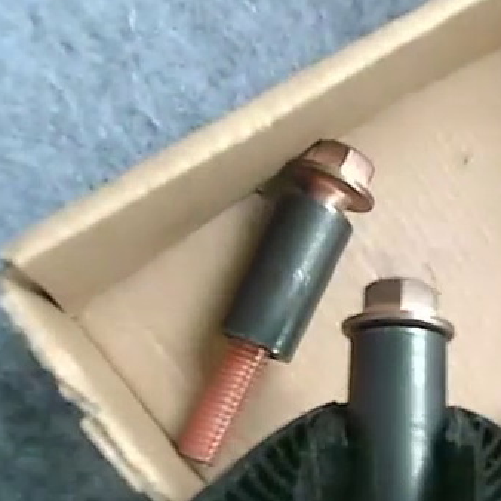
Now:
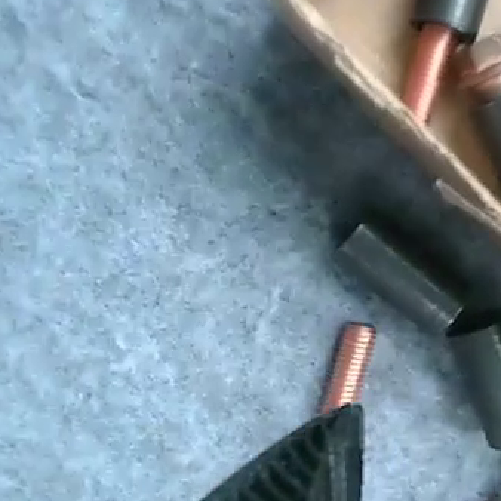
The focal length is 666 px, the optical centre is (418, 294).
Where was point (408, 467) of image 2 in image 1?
out of view
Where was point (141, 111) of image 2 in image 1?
out of view
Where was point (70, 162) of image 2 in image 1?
out of view
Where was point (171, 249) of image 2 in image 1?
out of view
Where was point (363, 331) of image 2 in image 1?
out of view
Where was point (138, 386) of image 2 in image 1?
out of view
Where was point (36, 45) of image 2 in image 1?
out of view
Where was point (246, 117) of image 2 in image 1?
out of view
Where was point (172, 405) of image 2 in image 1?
out of view
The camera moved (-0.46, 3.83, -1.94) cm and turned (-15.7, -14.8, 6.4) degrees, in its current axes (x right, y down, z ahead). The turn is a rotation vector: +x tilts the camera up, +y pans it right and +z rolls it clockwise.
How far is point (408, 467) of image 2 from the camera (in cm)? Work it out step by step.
Match in image 1: out of view, so can't triangulate
Depth: about 18.8 cm
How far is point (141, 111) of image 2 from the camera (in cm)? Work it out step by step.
Match in image 1: out of view, so can't triangulate
Depth: about 16.8 cm
